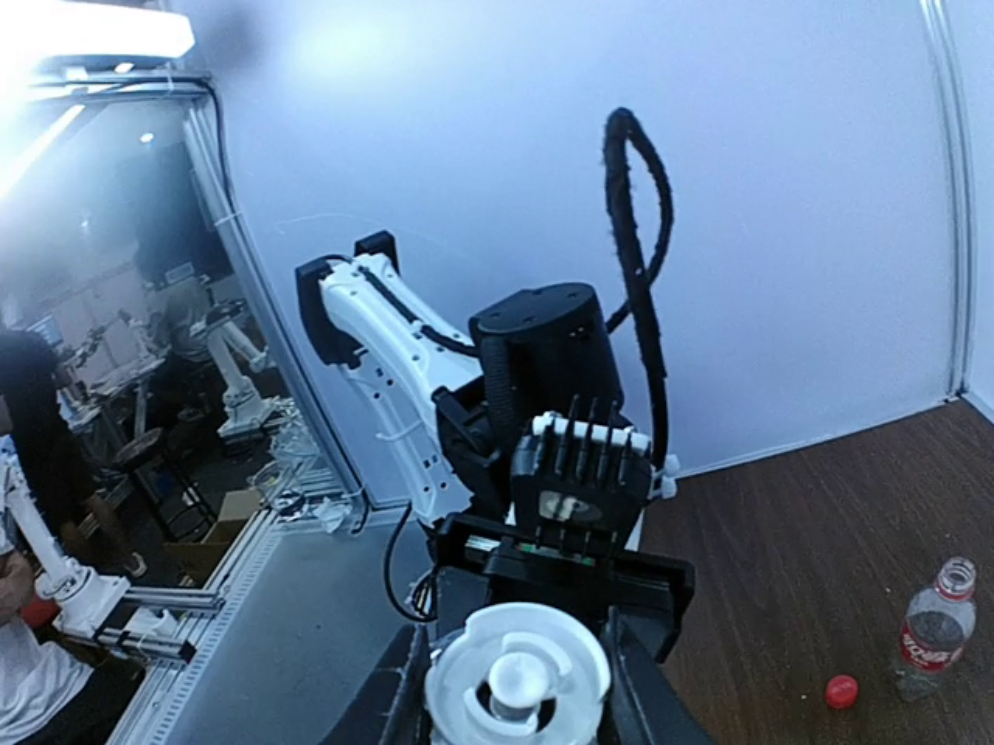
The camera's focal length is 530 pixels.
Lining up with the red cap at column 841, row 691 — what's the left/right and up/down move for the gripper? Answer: 292 millimeters to the right and 306 millimeters down
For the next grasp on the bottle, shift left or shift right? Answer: right
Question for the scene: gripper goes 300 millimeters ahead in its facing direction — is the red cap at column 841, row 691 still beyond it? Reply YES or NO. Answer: NO
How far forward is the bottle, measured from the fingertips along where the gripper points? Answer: 97 millimeters
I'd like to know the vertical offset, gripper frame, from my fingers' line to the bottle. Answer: 243 millimeters down
